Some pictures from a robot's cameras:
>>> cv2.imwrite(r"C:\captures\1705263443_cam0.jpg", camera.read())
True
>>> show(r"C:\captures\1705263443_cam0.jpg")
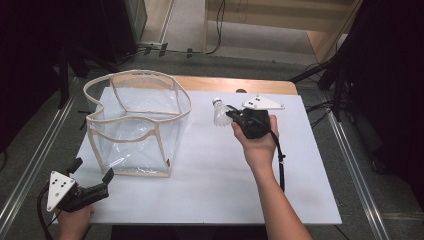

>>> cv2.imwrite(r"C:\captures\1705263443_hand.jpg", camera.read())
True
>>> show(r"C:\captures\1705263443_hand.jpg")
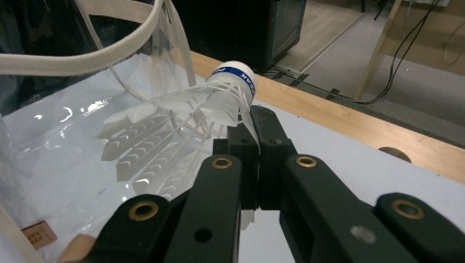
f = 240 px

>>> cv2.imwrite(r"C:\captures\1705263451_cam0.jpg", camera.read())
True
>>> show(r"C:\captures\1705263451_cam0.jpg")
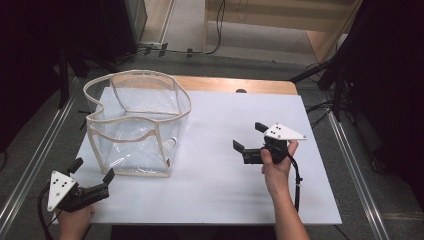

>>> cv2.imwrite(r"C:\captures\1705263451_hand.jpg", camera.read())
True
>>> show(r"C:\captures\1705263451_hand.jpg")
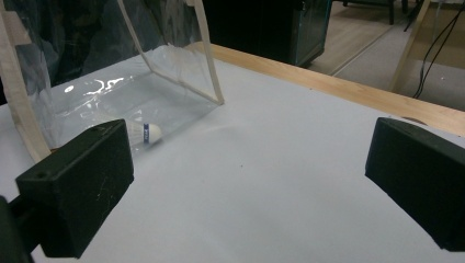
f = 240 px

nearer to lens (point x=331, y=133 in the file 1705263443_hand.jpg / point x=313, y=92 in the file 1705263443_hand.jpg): point x=331, y=133 in the file 1705263443_hand.jpg
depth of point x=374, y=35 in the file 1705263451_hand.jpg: 246 cm
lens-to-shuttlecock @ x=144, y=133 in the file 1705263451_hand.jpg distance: 31 cm
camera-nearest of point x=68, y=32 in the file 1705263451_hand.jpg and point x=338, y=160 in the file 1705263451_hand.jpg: point x=338, y=160 in the file 1705263451_hand.jpg
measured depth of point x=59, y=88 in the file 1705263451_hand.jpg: 46 cm
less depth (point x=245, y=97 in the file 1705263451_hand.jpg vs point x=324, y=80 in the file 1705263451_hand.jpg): point x=245, y=97 in the file 1705263451_hand.jpg
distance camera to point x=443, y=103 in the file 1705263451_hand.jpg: 151 cm
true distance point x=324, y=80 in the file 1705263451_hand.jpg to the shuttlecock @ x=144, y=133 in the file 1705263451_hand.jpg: 35 cm
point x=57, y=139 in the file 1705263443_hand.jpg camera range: 37 cm
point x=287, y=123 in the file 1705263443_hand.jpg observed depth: 38 cm
